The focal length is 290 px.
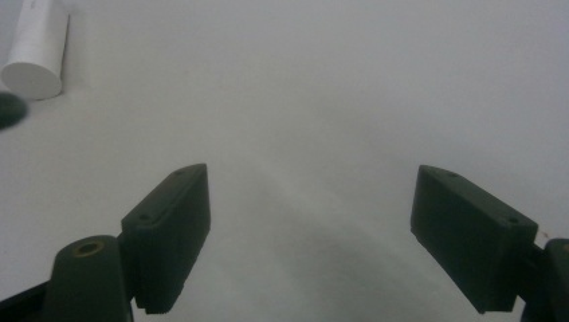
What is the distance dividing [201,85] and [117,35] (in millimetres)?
83

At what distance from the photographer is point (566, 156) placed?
15.6cm

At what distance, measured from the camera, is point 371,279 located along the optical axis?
0.421ft

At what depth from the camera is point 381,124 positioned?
0.549 ft

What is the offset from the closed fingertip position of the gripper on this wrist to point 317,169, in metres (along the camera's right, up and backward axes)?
(0.009, 0.002, -0.042)

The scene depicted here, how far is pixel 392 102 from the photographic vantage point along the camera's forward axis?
0.175 meters

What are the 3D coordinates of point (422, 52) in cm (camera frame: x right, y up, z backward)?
(9.2, 7.2, -19.4)

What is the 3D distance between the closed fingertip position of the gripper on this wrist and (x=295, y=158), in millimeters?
46

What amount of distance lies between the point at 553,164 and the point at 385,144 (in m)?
0.088

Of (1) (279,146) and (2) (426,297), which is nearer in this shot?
(2) (426,297)

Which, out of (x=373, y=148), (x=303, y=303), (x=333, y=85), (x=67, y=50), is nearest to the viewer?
(x=303, y=303)

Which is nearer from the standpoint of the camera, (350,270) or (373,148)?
(350,270)

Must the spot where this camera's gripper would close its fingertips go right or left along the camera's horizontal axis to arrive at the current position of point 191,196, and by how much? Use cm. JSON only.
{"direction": "left", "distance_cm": 3.4}

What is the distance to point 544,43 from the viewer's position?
19.5cm

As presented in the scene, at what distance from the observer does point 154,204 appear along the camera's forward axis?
0.070m

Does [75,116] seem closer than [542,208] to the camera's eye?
No

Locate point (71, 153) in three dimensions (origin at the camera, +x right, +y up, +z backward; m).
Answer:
(-0.118, 0.004, -0.161)

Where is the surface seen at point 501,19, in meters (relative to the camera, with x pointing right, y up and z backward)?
(0.156, 0.102, -0.208)

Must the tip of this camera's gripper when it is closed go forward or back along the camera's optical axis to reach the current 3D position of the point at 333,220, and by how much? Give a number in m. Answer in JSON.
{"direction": "forward", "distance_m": 0.029}

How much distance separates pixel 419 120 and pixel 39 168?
0.699 ft

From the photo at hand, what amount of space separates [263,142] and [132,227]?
0.105 m

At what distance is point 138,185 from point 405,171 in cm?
14.0

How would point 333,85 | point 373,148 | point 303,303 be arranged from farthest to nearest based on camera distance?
point 333,85 > point 373,148 > point 303,303

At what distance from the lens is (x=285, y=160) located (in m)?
0.157

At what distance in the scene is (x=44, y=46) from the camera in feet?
0.575

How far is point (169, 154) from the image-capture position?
16.0 centimetres
